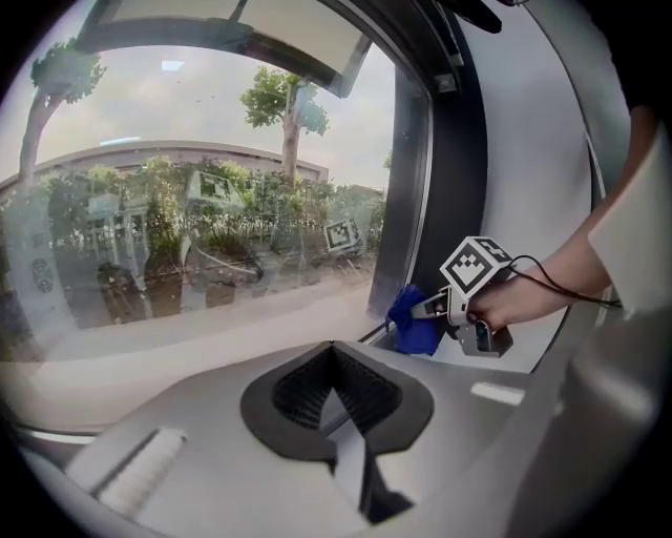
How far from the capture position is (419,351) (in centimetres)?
28.5

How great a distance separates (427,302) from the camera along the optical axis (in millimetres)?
247

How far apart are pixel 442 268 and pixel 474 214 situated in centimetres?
16.5

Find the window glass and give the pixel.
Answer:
(210, 210)

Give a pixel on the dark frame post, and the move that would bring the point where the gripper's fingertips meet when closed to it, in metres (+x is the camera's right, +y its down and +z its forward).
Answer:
(437, 178), offset (0.213, -0.243, 0.168)

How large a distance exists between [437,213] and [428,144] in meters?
0.160

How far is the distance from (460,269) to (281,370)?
236mm

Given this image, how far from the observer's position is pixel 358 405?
7.6cm

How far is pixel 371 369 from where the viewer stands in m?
0.069

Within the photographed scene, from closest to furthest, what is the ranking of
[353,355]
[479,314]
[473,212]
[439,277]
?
[353,355] < [479,314] < [473,212] < [439,277]

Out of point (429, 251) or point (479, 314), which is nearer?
point (479, 314)

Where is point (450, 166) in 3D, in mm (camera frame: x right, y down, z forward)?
(244, -209, 254)

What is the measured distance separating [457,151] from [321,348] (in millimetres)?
417

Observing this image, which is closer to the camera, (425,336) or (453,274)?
(453,274)

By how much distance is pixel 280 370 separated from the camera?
0.220ft

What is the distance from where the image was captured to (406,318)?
1.013ft

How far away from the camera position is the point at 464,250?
0.182 metres

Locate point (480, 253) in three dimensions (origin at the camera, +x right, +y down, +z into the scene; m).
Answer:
(0.189, -0.017, 0.161)

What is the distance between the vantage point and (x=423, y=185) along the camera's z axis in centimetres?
30.0
